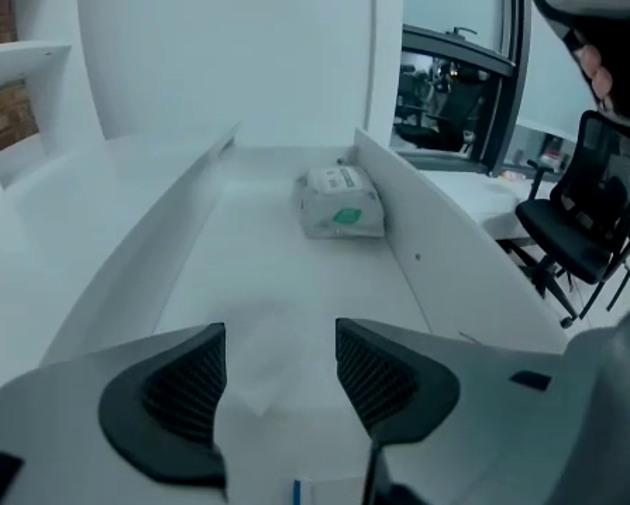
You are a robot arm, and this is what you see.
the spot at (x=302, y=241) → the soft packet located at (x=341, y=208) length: 2.9 inches
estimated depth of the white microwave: No white microwave in this image
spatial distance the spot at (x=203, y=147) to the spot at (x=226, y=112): 16.8 inches
